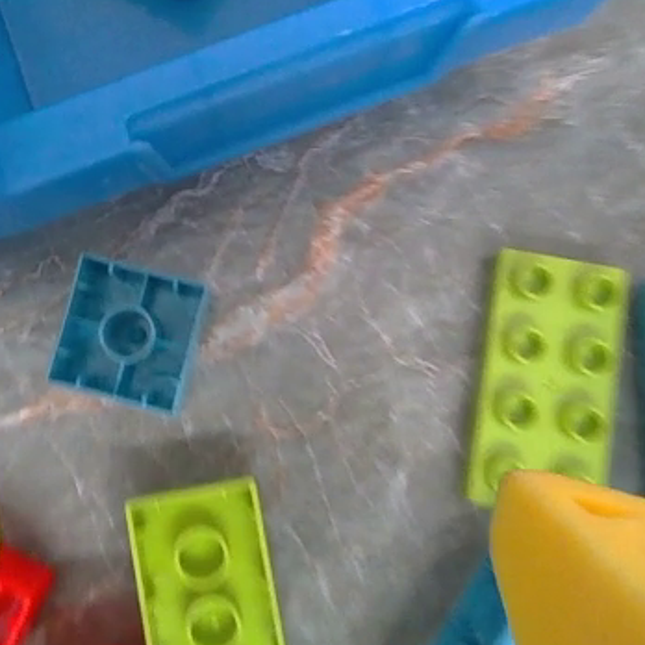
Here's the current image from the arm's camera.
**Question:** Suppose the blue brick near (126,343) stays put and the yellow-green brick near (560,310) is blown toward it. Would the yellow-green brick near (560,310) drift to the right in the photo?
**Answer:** no

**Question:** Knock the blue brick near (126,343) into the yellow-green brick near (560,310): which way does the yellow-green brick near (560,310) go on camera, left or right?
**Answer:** right

